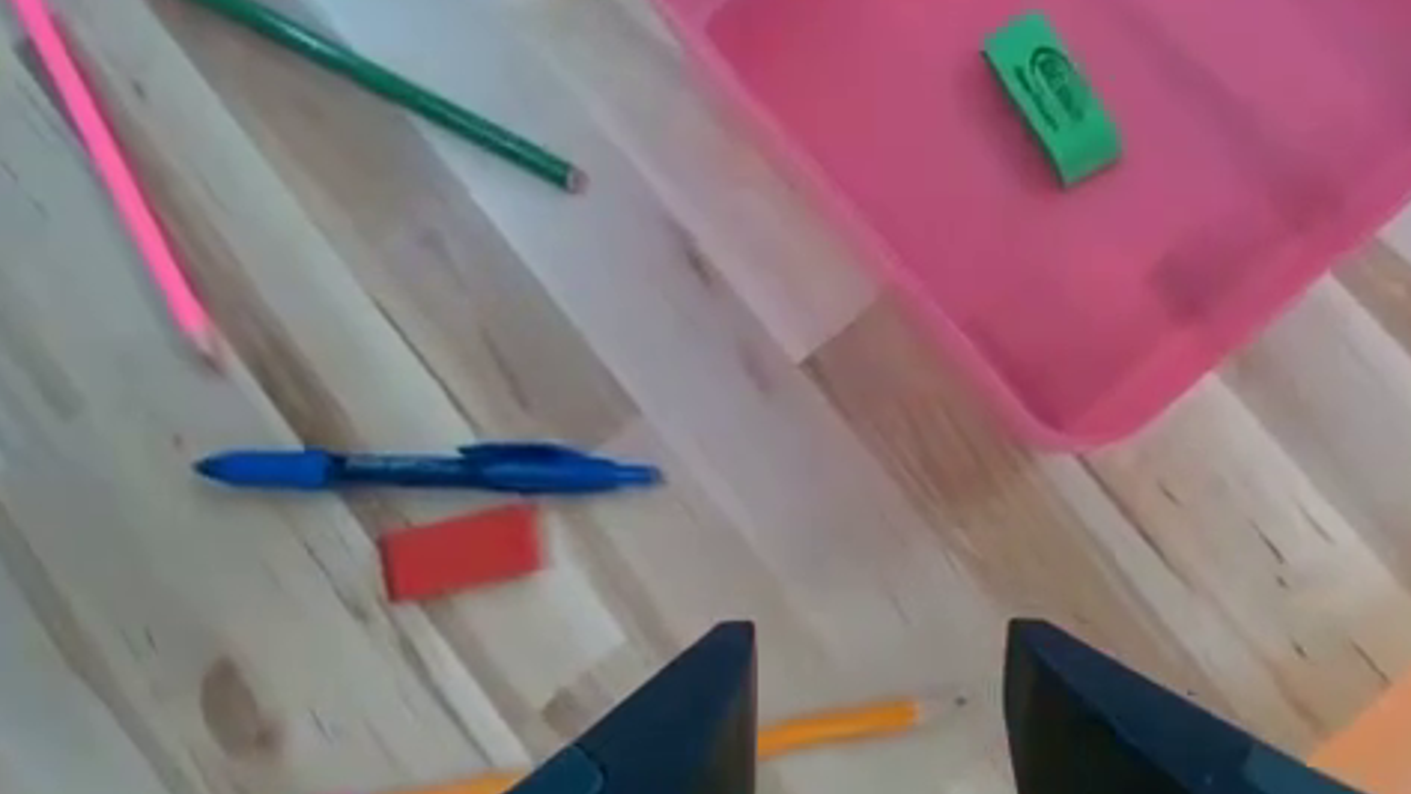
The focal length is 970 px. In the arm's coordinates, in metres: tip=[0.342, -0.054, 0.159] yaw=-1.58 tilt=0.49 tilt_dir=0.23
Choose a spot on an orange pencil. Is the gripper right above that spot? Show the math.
Orange pencil: at (836, 729)
Going straight down, the gripper lands at: (912, 632)
Gap right in the picture: about -0.021 m
Gap up in the picture: about -0.027 m
Picture right, in the arm's axes = (cos(yaw), sin(yaw)) = (cos(-1.58), sin(-1.58)) = (-0.009, -1.000)
Picture up, in the arm's axes = (-sin(yaw), cos(yaw)) = (1.000, -0.009)
Move = gap right * picture right + gap up * picture up = -0.021 * (-0.009, -1.000) + (-0.027) * (1.000, -0.009) = (-0.027, 0.021) m
New position = tip + move = (0.342, -0.054) + (-0.027, 0.021) = (0.315, -0.033) m
Length of the move = sqrt((-0.027)^2 + 0.021^2) = 0.034 m
Lined up (within 0.02 m)? 0.034 >= 0.02, so no
